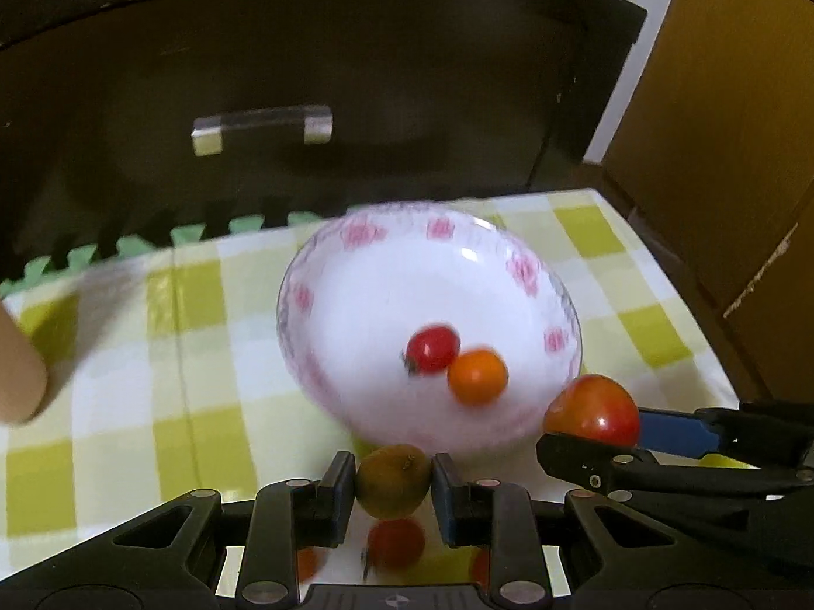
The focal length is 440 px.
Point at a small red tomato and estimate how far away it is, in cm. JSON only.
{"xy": [593, 407], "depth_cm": 16.3}
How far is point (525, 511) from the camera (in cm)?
8.9
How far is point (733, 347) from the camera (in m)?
0.599
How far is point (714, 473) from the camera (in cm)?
9.7
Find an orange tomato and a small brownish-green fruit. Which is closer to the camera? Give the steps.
Orange tomato: at (477, 375), depth: about 23.3 cm
Small brownish-green fruit: at (392, 478), depth: about 13.8 cm
Comparison: 13.8 < 23.3
Answer: small brownish-green fruit
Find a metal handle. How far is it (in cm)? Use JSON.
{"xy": [314, 117], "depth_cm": 24.3}
